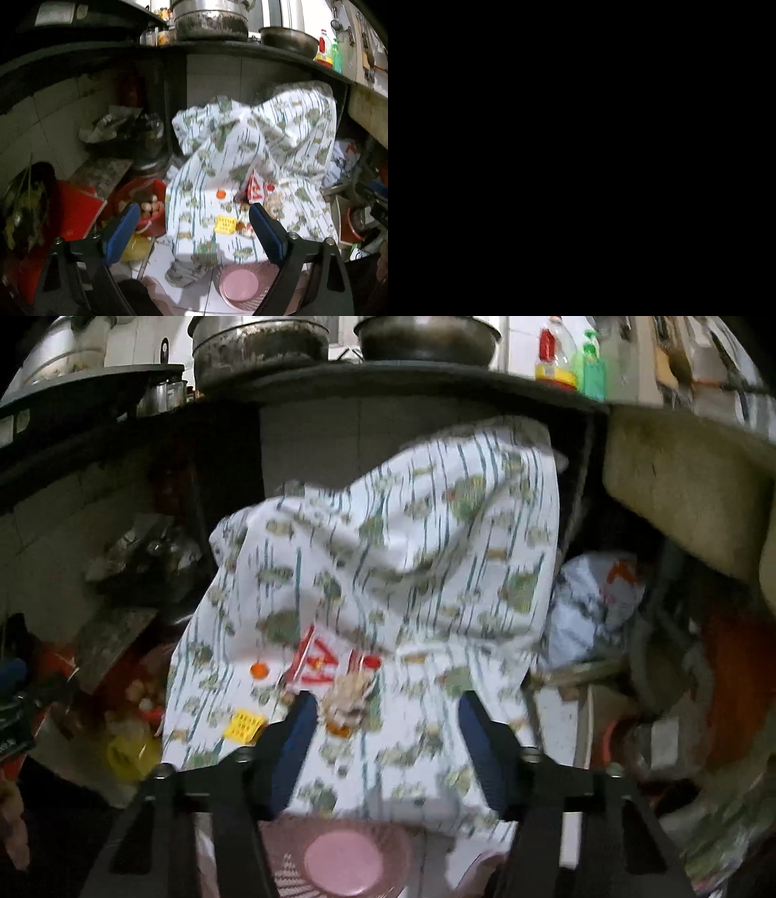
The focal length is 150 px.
The camera's distance to the printed cloth at x=298, y=126 comes out to forty centimetres.
Of the yellow tag at x=225, y=223 and the orange cap at x=220, y=193, the more remote from the camera is the orange cap.
A straight line from the red wrapper at x=255, y=188 to the red bucket at x=154, y=221 would be thirty-seven centimetres long.
Seen from the camera, the red wrapper at x=255, y=188 lies at a depth of forty-four centimetres.
